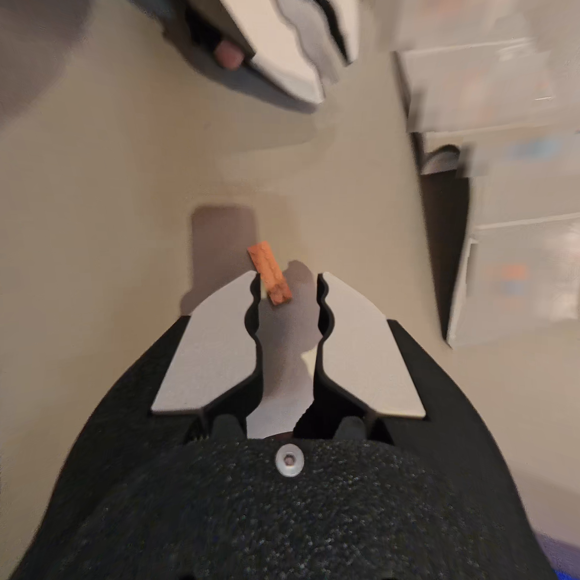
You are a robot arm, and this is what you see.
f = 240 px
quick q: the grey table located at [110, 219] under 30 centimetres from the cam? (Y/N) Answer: Y
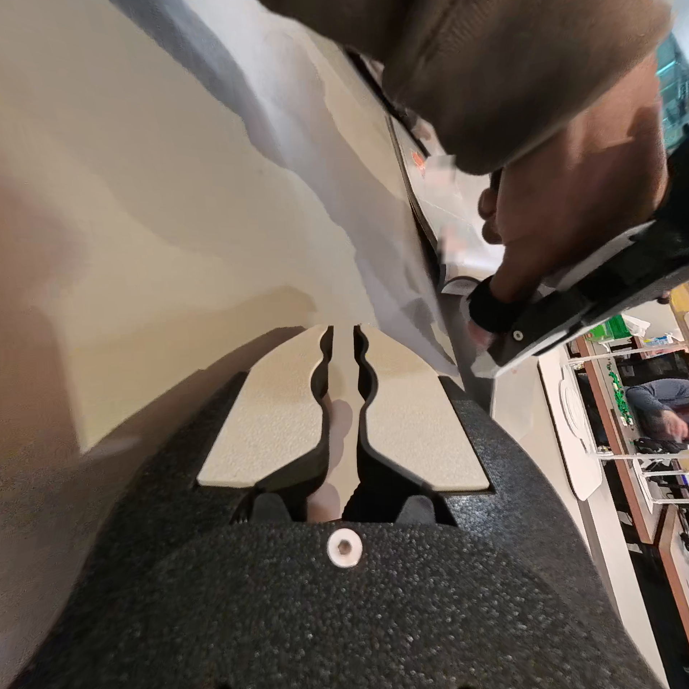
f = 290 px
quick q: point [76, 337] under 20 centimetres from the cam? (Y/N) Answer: Y
